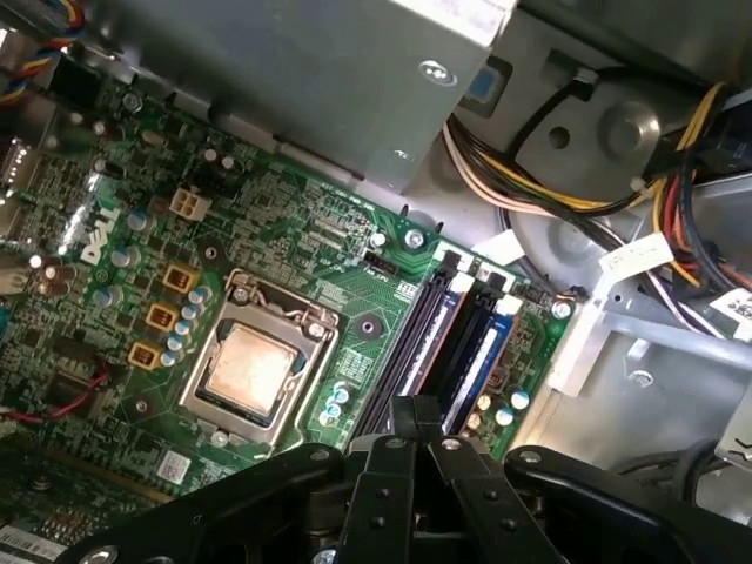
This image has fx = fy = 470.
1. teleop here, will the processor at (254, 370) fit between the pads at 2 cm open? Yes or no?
no
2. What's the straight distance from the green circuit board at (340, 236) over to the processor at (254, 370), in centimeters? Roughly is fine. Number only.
7
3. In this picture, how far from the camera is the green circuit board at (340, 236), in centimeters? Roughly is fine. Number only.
20
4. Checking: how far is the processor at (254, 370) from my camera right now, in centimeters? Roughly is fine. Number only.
20
